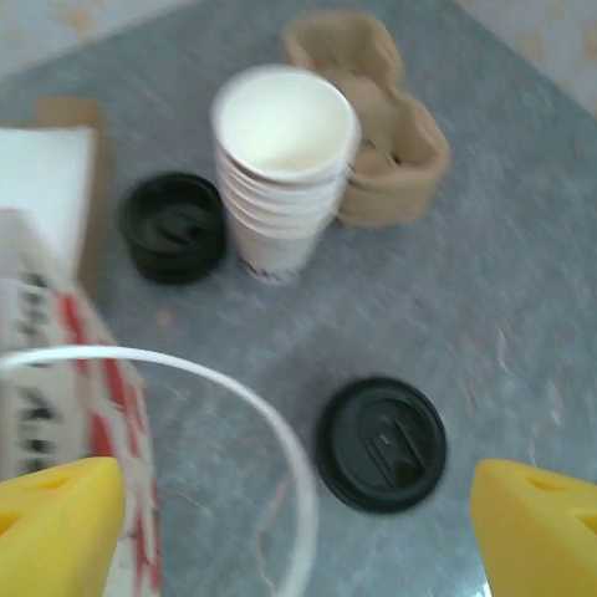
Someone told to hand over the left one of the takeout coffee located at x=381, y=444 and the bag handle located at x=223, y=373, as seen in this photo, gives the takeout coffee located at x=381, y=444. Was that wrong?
Yes
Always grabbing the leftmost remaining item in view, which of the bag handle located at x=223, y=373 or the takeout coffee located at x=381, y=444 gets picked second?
The takeout coffee
